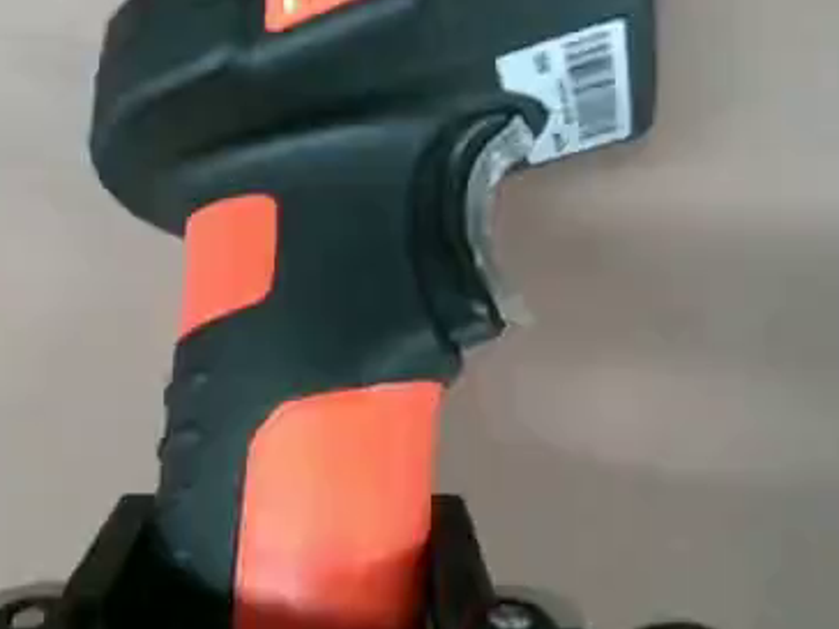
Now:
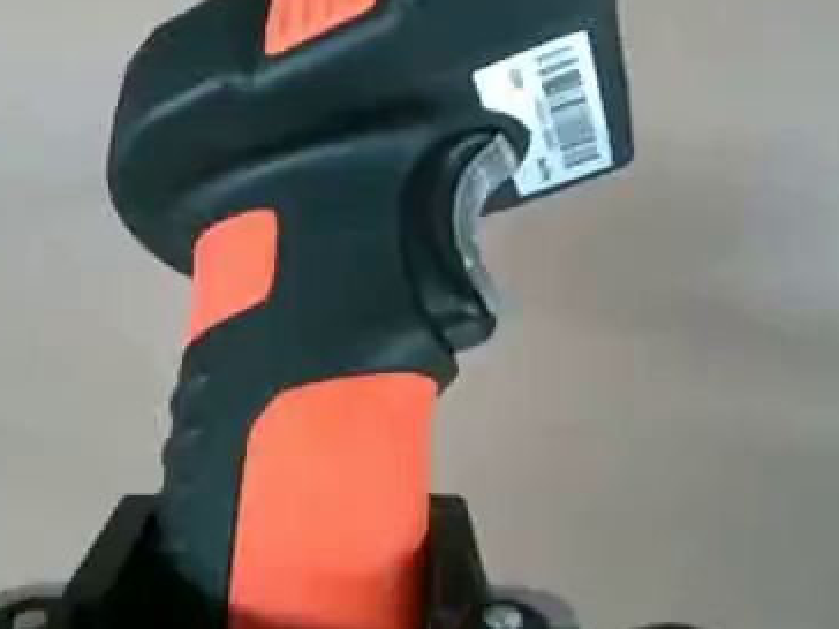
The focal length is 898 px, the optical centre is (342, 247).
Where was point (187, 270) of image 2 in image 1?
moved
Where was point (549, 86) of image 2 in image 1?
moved
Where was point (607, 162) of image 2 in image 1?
moved
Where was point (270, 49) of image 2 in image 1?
moved
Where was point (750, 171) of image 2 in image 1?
out of view
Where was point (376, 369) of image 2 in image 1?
moved
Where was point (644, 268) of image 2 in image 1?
out of view
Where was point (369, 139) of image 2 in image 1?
moved
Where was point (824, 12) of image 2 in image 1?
out of view
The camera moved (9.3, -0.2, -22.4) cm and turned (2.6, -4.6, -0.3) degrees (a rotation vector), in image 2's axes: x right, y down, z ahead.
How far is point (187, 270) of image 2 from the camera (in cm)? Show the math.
Same point in image 1: it moved, so can't triangulate
Depth by eye ≈ 17.1 cm
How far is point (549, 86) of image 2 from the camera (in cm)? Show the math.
Same point in image 1: it moved, so can't triangulate
Depth by eye ≈ 13.8 cm
